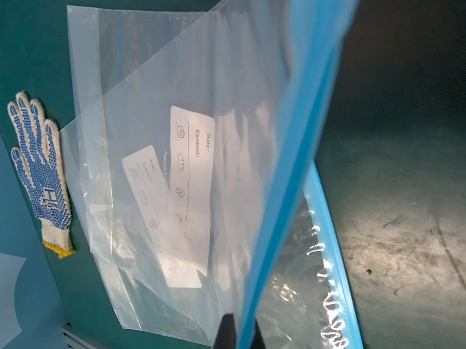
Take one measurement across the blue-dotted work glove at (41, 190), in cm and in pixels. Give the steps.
Actual span ~ 21.8 cm
Endpoints: (27, 97), (51, 249)
Span in pixels = sqrt((51 - 27)**2 + (249 - 97)**2) = 154 px
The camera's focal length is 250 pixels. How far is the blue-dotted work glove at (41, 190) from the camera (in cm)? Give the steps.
Distance from the camera = focal length * actual span / span in pixels = 250 * 21.8 / 154 = 35.4 cm
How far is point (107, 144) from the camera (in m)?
0.257
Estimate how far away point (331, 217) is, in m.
0.160
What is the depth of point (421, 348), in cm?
15.3
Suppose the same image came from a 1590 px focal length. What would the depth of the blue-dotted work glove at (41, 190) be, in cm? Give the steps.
Distance from the camera = focal length * actual span / span in pixels = 1590 * 21.8 / 154 = 225.1 cm
